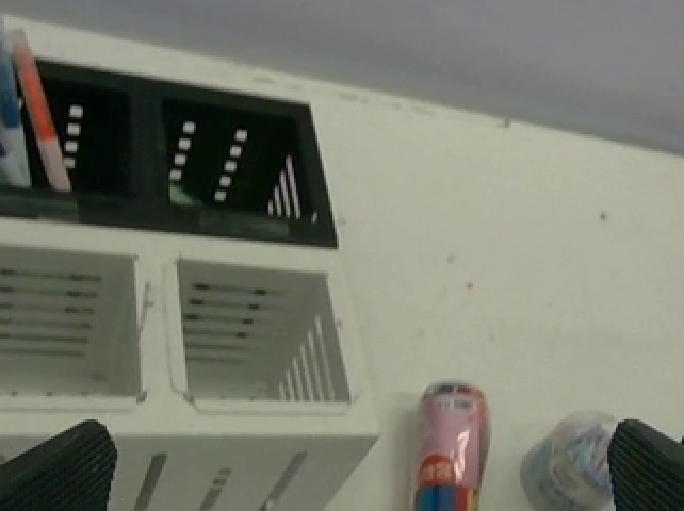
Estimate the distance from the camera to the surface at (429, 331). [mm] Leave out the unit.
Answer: 588
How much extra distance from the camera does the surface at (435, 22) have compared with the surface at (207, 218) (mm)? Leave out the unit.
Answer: 342
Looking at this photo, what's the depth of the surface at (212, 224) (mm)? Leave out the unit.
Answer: 407
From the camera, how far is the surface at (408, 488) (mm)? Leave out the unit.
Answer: 499
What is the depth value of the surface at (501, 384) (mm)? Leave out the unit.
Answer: 578
